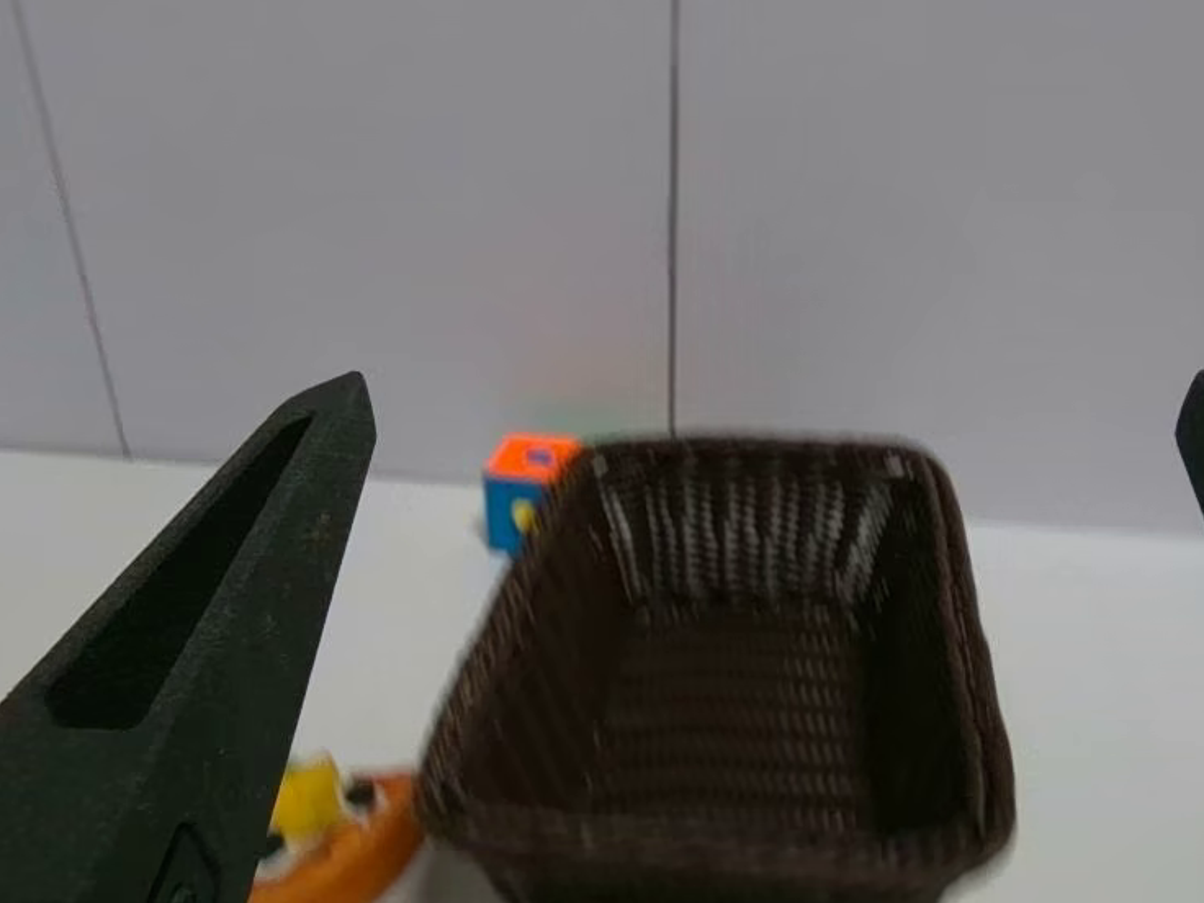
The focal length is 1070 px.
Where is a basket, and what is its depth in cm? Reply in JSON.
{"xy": [718, 774], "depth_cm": 49.1}
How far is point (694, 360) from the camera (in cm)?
68.6
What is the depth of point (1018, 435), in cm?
68.1
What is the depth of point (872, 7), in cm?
57.2
